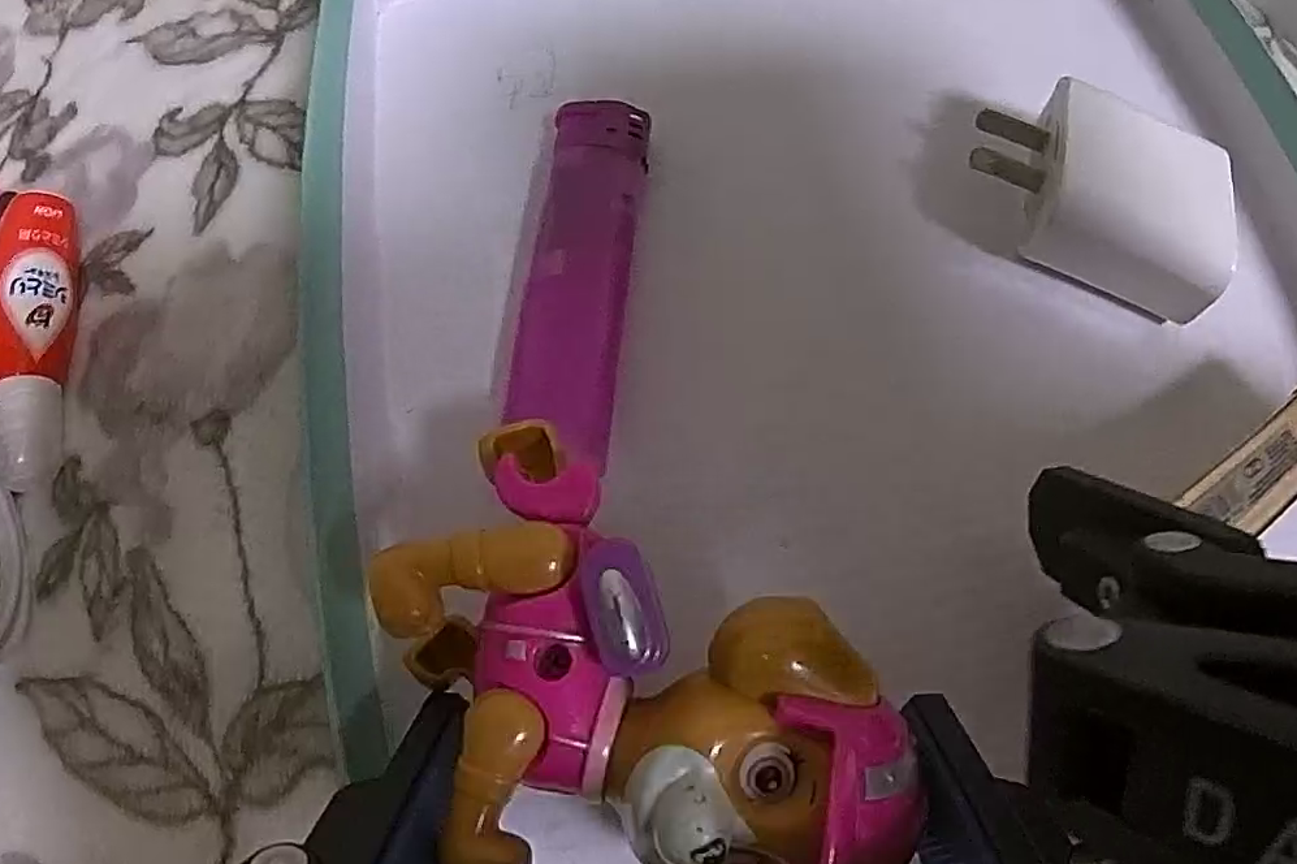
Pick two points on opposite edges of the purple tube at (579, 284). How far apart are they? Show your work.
Real size ≈ 1.9 cm
Endpoints: (527, 277), (628, 291)
Apparent size = √((628 - 527)² + (291 - 277)²) = 102 px
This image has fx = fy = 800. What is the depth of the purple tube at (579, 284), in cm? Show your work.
Distance = focal length · real size / apparent size = 800 · 1.9 / 102 = 14.9 cm
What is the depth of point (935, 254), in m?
0.156
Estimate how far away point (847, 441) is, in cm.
14.6
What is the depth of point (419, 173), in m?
0.160
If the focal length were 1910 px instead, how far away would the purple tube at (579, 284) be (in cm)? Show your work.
Distance = focal length · real size / apparent size = 1910 · 1.9 / 102 = 35.6 cm
